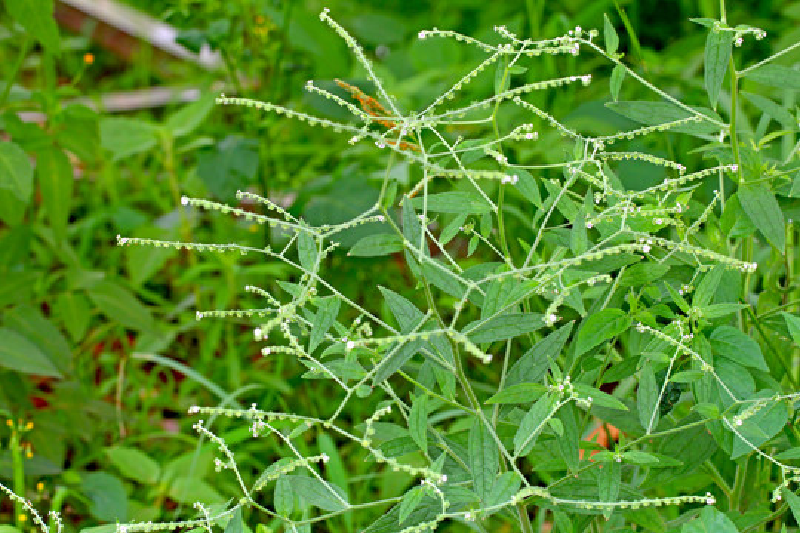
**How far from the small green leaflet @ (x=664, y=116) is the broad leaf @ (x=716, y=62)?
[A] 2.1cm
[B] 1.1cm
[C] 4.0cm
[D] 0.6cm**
[C] 4.0cm

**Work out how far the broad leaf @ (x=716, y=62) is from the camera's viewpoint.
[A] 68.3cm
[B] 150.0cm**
[A] 68.3cm

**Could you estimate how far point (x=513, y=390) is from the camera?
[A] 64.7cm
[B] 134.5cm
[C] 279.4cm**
[A] 64.7cm

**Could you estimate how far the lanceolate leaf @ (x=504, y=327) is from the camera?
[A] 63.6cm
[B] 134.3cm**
[A] 63.6cm

